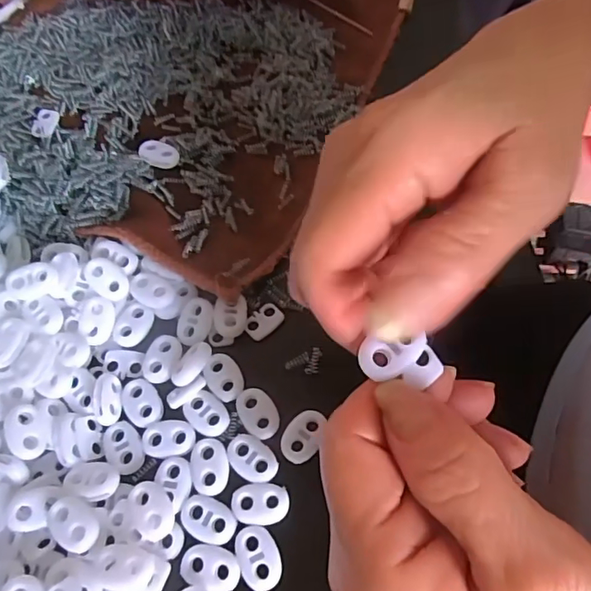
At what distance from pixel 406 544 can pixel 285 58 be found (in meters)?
0.278

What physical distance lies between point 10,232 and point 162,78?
0.426 feet

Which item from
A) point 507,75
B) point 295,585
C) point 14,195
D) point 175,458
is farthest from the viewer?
point 14,195

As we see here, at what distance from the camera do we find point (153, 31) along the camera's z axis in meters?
0.334

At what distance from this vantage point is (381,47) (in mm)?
322

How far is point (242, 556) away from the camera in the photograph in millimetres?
197

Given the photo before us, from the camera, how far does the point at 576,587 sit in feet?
0.380

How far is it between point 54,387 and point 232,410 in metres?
0.076

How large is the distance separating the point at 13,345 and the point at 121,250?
6.3 centimetres

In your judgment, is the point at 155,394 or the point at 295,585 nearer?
the point at 295,585

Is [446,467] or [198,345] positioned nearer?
[446,467]

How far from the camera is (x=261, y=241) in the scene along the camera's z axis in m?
0.261

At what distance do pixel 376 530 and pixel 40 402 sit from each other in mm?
160

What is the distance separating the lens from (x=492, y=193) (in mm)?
140

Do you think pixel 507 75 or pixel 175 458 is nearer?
pixel 507 75

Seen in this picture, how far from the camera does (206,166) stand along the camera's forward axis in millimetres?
285

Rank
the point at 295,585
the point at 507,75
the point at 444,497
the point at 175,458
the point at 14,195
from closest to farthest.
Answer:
the point at 444,497 → the point at 507,75 → the point at 295,585 → the point at 175,458 → the point at 14,195

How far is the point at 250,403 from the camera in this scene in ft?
0.738

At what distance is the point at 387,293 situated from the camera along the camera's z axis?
5.51 inches

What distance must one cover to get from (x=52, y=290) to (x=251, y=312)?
0.091 m

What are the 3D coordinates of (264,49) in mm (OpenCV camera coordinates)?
(-19, -153, 321)

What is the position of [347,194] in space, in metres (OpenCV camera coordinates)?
(0.014, -0.028, 0.145)

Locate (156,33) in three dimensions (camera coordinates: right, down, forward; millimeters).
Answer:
(-89, -168, 332)
